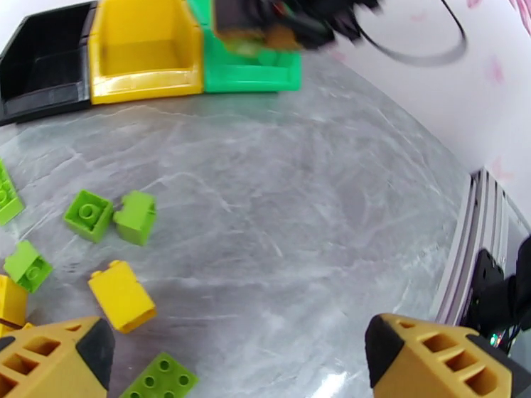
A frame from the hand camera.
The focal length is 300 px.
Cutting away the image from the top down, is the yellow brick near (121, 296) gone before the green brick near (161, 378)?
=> Yes
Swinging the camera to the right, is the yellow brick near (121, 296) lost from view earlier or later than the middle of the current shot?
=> Earlier
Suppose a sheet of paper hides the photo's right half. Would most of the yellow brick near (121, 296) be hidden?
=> No
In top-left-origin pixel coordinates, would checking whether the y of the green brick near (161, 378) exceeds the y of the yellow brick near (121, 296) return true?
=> Yes
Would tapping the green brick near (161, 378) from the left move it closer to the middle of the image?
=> Yes
